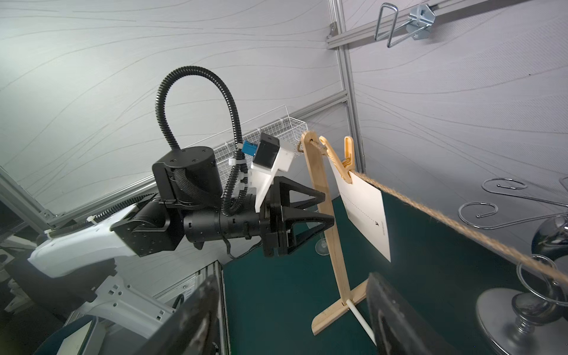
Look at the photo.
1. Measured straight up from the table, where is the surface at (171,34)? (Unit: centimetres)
Its height is 70.4 cm.
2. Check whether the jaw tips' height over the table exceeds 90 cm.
nope
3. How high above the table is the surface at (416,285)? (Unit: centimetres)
It's 0.0 cm up.
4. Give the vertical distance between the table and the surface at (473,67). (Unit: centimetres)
It's 45.1 cm up.
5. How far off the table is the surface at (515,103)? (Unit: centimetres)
It's 38.5 cm up.
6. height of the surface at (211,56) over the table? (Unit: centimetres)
Its height is 63.4 cm.
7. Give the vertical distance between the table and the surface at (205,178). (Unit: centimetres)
Its height is 48.7 cm.
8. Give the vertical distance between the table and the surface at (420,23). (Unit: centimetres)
It's 55.3 cm up.
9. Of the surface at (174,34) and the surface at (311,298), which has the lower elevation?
The surface at (311,298) is lower.
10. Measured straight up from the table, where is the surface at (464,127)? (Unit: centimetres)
It's 32.4 cm up.
